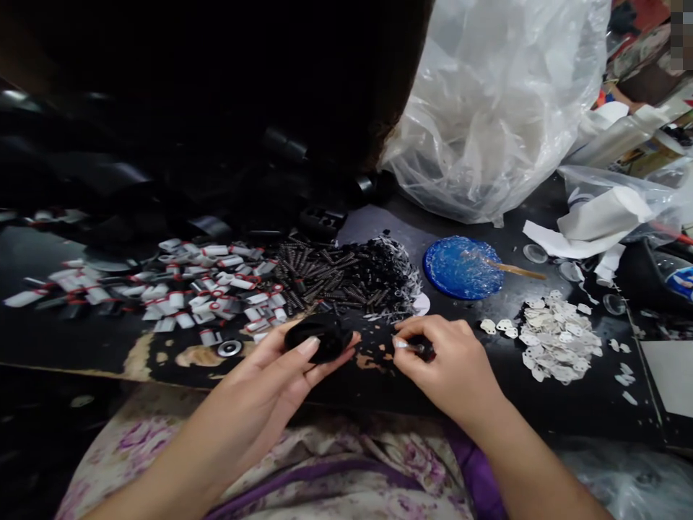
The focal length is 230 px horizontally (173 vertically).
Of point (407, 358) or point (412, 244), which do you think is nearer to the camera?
point (407, 358)

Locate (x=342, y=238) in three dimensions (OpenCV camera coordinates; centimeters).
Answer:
(-0.4, -3.7, 31.9)

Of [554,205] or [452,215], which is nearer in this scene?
[452,215]

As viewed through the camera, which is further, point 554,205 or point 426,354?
point 554,205

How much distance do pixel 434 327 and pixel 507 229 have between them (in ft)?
1.015

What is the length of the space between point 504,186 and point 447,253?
0.468ft

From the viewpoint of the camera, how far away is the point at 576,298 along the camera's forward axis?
299 mm

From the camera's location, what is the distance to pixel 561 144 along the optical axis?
0.240m

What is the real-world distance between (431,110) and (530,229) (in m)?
0.310

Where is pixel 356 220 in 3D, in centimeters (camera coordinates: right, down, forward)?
(1.4, -7.5, 33.9)

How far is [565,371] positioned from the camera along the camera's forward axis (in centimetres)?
22.7

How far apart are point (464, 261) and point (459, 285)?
4.4 cm

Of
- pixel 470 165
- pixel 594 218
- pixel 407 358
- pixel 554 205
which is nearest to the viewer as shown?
pixel 407 358

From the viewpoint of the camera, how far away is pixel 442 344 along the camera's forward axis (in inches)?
7.29

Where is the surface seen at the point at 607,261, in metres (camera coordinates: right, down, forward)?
(0.464, 0.004, 0.308)

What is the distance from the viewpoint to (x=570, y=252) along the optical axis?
13.10 inches

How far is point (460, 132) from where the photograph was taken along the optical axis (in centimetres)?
33.5

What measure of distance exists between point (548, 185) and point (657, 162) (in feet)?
0.755

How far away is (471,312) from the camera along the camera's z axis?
282 millimetres

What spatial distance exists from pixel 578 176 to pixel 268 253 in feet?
1.887

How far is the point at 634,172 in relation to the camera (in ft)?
1.265

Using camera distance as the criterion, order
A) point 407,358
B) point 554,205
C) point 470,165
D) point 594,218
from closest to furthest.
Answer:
point 407,358 → point 470,165 → point 594,218 → point 554,205

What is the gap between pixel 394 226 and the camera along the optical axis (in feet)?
1.109
